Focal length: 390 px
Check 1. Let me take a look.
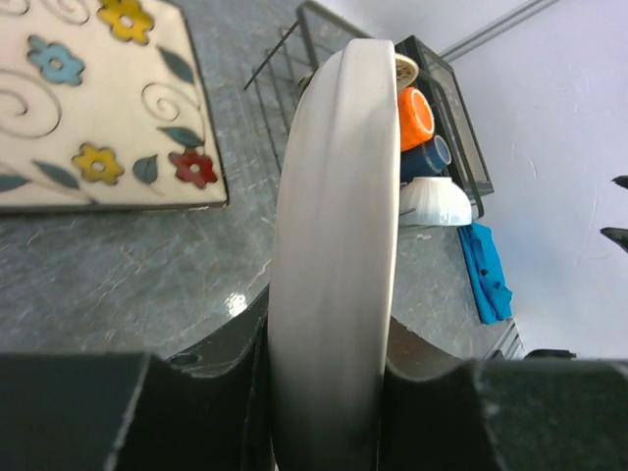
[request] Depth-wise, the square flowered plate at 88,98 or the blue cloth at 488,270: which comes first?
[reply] the square flowered plate
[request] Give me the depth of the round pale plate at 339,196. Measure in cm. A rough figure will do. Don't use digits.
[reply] seven centimetres
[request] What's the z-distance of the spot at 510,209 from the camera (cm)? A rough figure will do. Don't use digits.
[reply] ninety-nine centimetres
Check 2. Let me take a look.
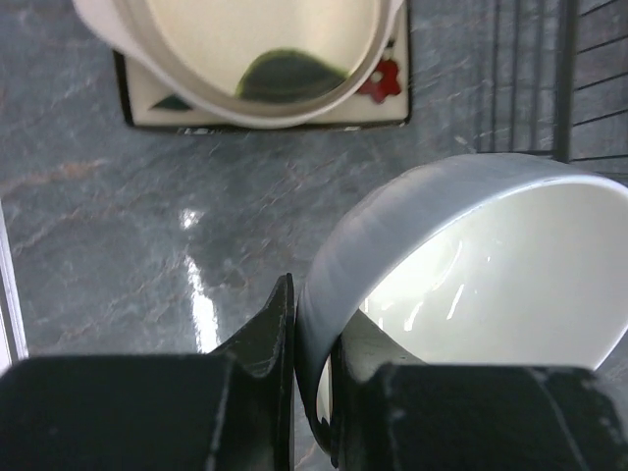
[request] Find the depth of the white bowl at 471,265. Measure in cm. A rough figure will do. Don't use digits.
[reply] sixteen centimetres
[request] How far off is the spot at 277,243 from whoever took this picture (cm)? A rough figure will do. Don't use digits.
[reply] thirty-one centimetres
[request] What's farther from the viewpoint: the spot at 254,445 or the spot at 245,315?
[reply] the spot at 245,315
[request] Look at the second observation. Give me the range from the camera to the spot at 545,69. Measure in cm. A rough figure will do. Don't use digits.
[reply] thirty-five centimetres
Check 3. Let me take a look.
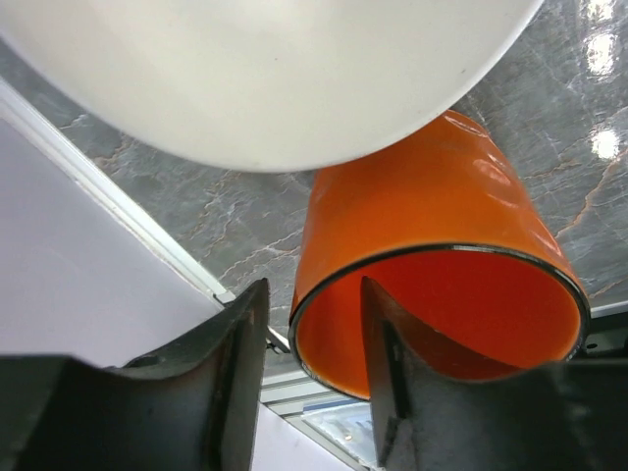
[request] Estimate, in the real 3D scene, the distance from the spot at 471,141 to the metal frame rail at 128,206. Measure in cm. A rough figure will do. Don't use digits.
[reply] seventeen centimetres
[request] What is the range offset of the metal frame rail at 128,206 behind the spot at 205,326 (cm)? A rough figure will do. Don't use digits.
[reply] eleven centimetres
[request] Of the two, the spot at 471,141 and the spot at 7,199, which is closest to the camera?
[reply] the spot at 471,141
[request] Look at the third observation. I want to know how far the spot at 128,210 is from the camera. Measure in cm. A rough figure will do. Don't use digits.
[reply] twenty-one centimetres
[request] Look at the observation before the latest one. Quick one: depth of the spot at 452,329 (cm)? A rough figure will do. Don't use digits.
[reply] seventeen centimetres
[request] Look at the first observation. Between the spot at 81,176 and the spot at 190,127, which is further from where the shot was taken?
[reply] the spot at 190,127
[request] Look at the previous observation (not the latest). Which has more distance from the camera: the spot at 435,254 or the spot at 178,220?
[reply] the spot at 178,220
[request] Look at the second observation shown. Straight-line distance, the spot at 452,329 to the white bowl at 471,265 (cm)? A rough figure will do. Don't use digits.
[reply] three centimetres
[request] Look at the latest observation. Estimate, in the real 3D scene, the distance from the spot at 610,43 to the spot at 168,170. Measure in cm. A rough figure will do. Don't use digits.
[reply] eighteen centimetres
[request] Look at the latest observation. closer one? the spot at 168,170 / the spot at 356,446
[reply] the spot at 168,170
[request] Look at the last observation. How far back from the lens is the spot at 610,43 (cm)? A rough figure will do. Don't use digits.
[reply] thirteen centimetres
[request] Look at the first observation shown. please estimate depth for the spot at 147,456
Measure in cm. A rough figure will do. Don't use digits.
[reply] four centimetres
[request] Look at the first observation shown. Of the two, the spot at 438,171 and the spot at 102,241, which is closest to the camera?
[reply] the spot at 102,241
